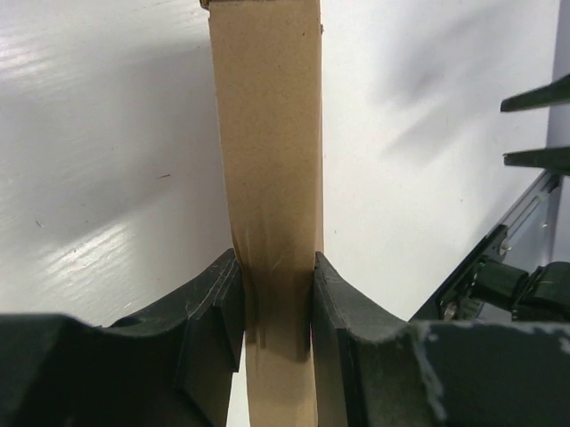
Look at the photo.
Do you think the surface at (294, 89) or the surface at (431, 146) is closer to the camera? the surface at (294, 89)
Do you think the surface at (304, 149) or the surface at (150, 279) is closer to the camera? the surface at (304, 149)
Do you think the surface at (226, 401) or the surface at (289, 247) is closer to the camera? the surface at (226, 401)
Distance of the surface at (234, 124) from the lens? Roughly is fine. roughly 10 cm
